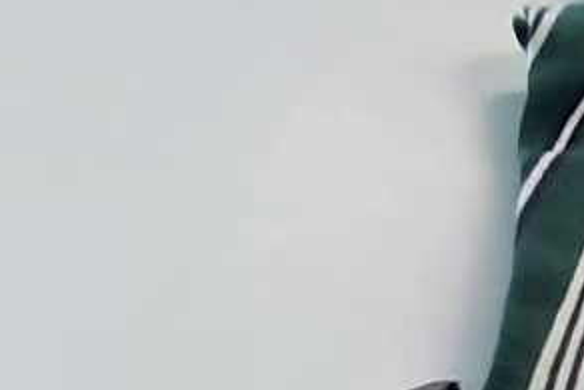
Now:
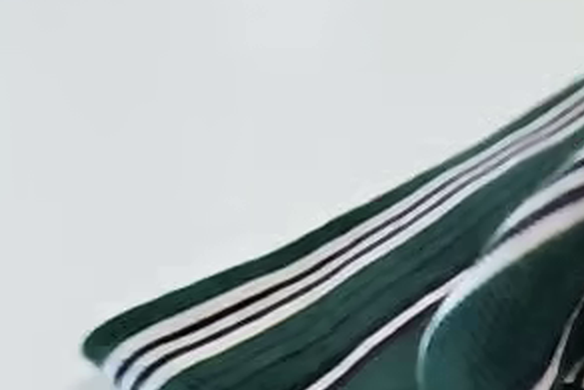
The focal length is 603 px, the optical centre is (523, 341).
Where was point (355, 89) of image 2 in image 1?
out of view
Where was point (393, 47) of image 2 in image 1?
out of view
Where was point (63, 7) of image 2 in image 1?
out of view
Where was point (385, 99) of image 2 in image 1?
out of view
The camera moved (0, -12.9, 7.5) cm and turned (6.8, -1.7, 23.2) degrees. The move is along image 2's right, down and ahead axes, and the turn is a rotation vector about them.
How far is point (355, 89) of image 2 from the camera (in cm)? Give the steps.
Same point in image 1: out of view, so can't triangulate
Depth by eye ~ 18.1 cm
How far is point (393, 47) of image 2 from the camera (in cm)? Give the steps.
Same point in image 1: out of view, so can't triangulate
Depth by eye ~ 20.0 cm
